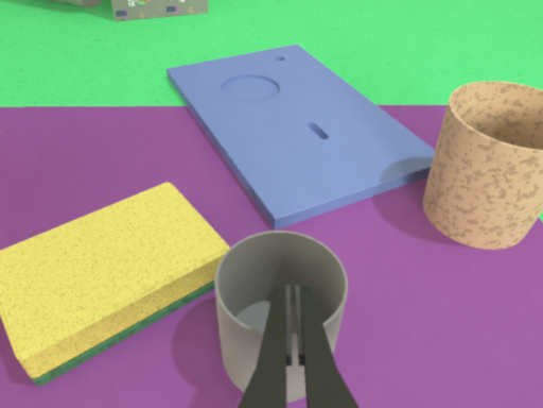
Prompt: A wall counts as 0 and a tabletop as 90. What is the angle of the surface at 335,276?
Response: 0°

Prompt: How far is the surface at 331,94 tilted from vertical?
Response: 90°

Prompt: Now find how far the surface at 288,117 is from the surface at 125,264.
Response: 18 cm

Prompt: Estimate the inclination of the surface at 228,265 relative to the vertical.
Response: 1°

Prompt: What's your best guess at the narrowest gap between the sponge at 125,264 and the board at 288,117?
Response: 4 cm

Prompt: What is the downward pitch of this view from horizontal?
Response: 42°

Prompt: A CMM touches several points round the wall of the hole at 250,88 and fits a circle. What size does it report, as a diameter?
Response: 5 cm

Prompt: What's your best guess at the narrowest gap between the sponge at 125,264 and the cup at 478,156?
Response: 12 cm

